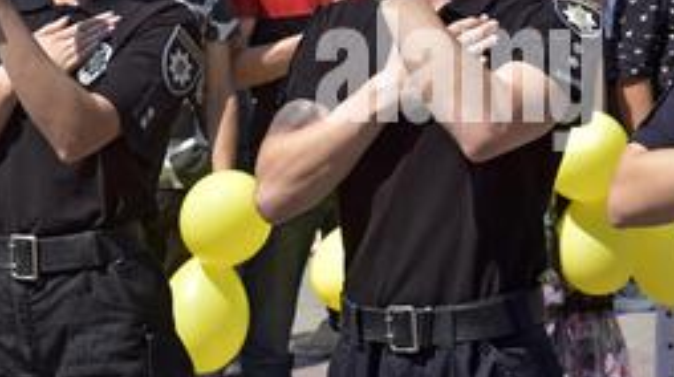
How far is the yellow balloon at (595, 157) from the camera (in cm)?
669.9
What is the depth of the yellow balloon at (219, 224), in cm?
652.7
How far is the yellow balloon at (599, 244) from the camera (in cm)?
676.6
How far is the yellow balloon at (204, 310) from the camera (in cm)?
664.1
